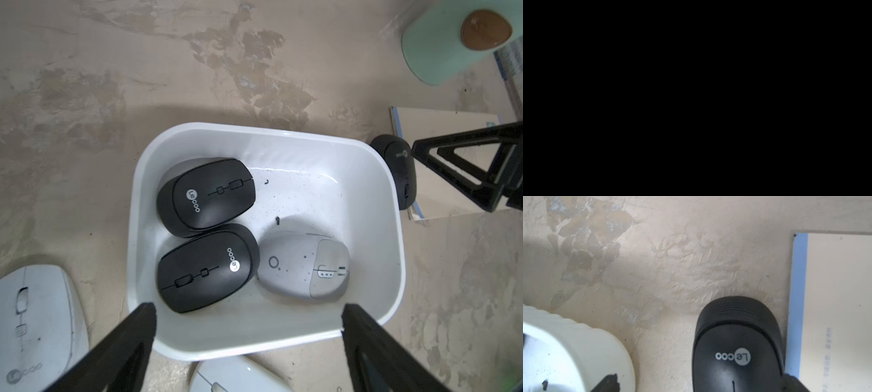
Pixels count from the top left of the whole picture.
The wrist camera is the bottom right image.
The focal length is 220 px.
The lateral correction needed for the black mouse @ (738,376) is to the right.
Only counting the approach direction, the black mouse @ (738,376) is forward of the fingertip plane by 2.5 centimetres.
